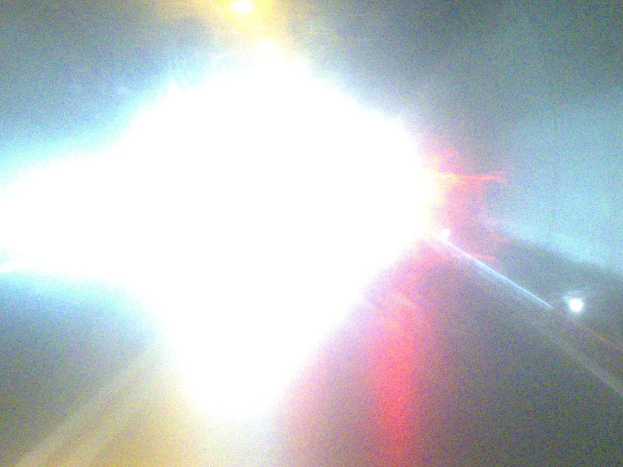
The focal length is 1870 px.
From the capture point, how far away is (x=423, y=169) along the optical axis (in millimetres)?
25686

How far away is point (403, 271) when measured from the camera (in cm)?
2585

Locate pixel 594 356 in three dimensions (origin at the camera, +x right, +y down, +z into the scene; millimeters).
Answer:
(2382, 1033, 15702)

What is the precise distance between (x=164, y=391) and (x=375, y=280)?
511 inches

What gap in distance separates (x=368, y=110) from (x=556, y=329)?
7877mm

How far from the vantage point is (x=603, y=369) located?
47.7 ft

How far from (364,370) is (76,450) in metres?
15.7

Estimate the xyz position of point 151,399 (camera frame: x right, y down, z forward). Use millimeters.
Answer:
(-1093, 1126, 12854)

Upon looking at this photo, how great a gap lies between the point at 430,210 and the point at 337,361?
2.44m

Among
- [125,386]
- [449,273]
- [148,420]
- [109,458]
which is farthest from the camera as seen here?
[449,273]

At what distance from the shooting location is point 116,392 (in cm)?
1290

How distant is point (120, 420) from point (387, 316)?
1423cm

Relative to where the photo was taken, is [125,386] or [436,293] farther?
[436,293]

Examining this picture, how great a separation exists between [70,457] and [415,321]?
52.4 ft

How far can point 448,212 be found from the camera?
25865 millimetres

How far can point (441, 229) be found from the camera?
25779mm

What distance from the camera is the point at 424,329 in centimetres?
2586

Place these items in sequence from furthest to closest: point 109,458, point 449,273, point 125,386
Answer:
point 449,273 → point 125,386 → point 109,458

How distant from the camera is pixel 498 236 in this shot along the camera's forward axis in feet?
84.6

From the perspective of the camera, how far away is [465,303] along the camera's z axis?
84.8 feet

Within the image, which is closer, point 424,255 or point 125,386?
point 125,386

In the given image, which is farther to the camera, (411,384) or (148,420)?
(411,384)

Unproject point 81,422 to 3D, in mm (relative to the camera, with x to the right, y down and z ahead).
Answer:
(-1372, 1120, 11203)
